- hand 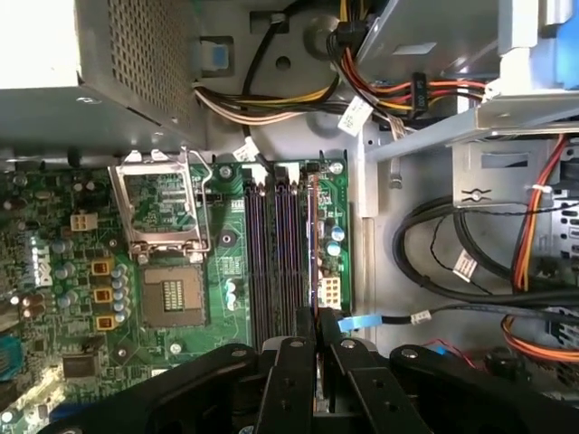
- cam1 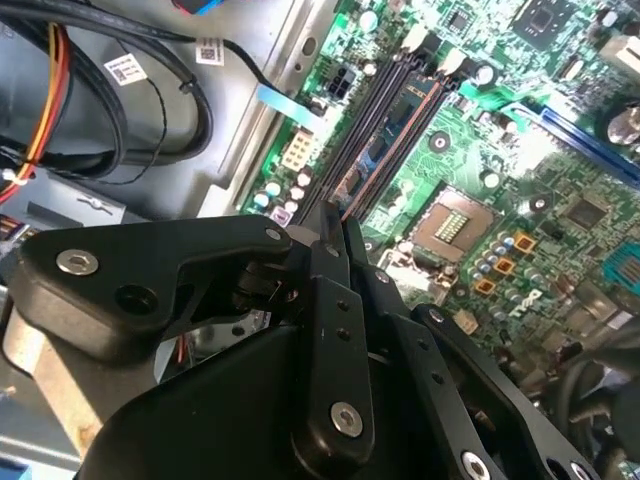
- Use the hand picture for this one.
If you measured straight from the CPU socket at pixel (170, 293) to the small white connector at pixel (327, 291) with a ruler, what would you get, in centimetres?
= 10.5
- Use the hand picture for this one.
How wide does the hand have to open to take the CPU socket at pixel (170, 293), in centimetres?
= 4.1
